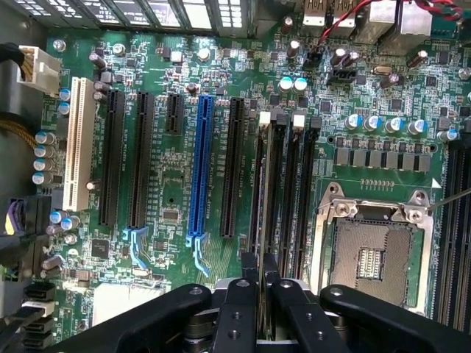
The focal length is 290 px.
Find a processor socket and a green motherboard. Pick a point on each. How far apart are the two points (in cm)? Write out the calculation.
Processor socket: at (372, 251), depth ≈ 18.8 cm
Green motherboard: at (221, 81), depth ≈ 19.3 cm
Gap in the image plane ≈ 14.9 cm
Depth gap = 19.3 - 18.8 = 0.5 cm
Total distance = √(gap in the image plane² + depth gap²) = √(14.9² + 0.5²) = 14.9 cm
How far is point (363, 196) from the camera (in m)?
0.190
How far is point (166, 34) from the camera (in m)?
0.194
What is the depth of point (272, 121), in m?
0.181
